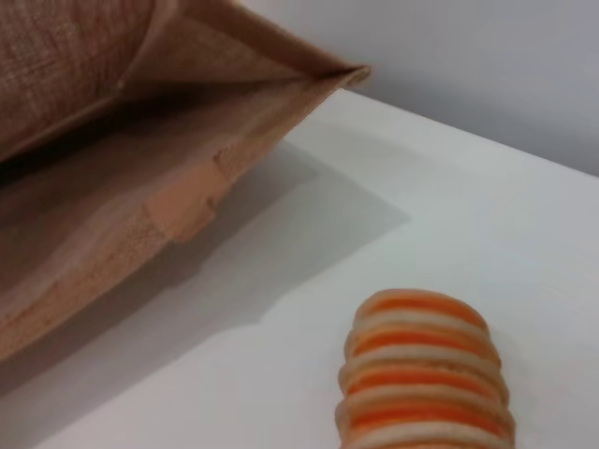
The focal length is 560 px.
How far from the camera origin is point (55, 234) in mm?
317

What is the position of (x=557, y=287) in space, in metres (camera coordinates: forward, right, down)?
(0.265, 0.116, 0.029)

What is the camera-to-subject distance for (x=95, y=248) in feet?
0.842

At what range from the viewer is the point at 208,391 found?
0.244 m

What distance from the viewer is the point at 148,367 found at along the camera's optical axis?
257 millimetres

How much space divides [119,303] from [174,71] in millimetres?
136

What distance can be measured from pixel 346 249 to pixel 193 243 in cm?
8.8

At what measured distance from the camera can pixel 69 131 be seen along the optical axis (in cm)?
38.1

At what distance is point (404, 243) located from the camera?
300 mm

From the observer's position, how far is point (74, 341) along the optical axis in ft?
0.900

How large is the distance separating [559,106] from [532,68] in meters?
0.028

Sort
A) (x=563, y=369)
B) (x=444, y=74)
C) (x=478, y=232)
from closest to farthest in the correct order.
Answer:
(x=563, y=369) → (x=478, y=232) → (x=444, y=74)

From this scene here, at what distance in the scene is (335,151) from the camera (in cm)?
37.9

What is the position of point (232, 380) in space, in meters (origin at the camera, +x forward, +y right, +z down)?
(0.246, -0.032, 0.067)

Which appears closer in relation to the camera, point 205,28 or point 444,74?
point 205,28

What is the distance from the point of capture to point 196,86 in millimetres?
344

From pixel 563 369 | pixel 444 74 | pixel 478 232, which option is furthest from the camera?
pixel 444 74

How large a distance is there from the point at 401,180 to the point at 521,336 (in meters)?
0.129

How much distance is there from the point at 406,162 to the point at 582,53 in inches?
4.53

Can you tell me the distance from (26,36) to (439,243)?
0.242 m

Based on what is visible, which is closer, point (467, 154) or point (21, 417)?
point (21, 417)

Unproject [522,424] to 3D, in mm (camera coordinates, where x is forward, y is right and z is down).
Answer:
(215, 81, 75)
